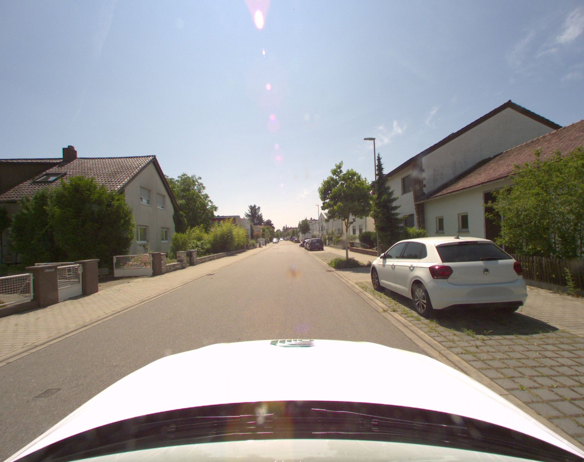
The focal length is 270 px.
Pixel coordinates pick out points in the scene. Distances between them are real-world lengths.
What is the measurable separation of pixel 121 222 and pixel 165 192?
1122cm

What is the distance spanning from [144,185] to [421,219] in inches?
786

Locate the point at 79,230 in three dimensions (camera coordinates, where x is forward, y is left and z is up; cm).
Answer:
(1241, 995, 1)

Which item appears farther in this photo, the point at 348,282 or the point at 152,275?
the point at 152,275

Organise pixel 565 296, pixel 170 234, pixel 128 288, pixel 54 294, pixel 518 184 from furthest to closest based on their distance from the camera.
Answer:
pixel 170 234 > pixel 128 288 > pixel 518 184 > pixel 54 294 > pixel 565 296

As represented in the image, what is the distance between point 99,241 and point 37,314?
26.7 ft

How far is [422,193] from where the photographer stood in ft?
59.7

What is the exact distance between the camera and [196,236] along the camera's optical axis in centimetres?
2639

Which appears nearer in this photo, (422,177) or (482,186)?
(482,186)

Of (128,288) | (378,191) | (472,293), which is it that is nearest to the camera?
(472,293)

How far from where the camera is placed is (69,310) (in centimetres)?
625

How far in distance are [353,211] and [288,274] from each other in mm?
5561

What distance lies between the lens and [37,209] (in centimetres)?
1255

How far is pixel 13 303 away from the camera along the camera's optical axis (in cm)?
723

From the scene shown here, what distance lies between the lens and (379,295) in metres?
6.66

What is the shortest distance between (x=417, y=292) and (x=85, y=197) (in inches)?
570

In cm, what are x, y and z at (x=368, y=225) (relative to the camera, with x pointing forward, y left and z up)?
(3192, -904, 58)

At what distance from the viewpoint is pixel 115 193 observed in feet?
47.7

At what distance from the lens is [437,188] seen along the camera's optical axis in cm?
1791

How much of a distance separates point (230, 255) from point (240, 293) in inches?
791

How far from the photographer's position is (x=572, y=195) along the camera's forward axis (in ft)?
18.9

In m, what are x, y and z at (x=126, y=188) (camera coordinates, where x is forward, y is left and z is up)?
(17.57, 10.89, 2.75)

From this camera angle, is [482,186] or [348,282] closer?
[348,282]
